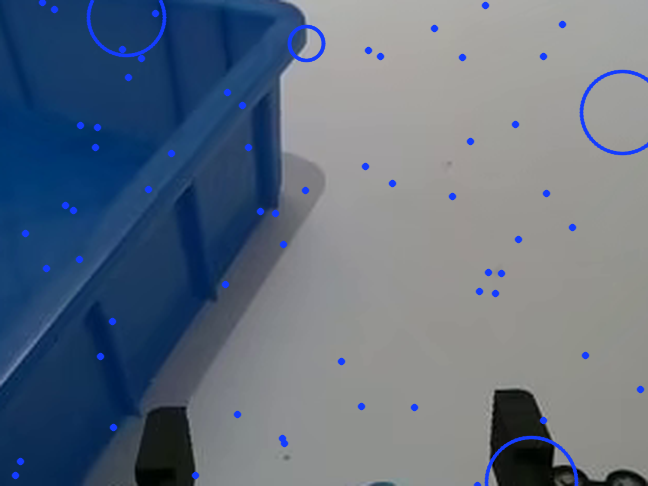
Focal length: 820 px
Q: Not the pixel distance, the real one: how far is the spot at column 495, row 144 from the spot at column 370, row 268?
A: 8.6 centimetres
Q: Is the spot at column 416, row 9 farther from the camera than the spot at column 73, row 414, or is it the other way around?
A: the spot at column 416, row 9
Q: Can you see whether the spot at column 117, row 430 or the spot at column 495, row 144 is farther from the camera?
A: the spot at column 495, row 144
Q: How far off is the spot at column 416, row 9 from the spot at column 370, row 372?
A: 21.3 centimetres
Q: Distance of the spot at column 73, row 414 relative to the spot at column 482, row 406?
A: 11.8 centimetres
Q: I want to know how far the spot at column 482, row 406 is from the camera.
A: 24.7 centimetres
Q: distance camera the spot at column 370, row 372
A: 25.5 centimetres
